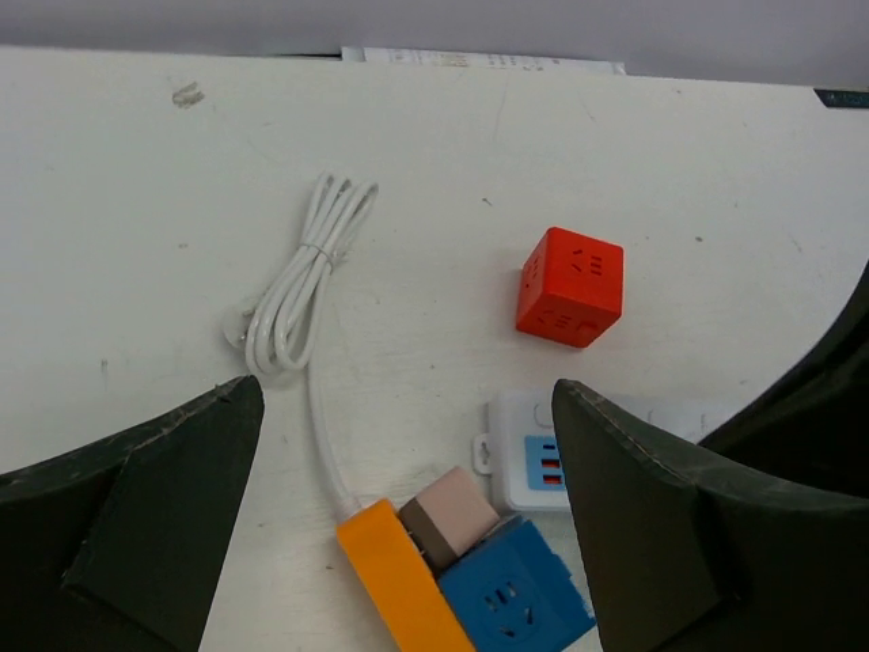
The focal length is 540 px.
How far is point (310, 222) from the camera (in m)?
0.381
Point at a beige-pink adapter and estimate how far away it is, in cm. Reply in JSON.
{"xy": [451, 516], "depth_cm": 29.8}
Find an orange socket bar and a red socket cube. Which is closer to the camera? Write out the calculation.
Orange socket bar: at (394, 584), depth ≈ 26.7 cm
Red socket cube: at (570, 285), depth ≈ 36.4 cm
Comparison: 26.7 < 36.4
Closer: orange socket bar
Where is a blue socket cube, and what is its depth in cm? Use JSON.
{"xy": [516, 598], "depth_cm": 26.3}
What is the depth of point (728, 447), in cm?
20.5
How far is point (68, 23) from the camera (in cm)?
44.9
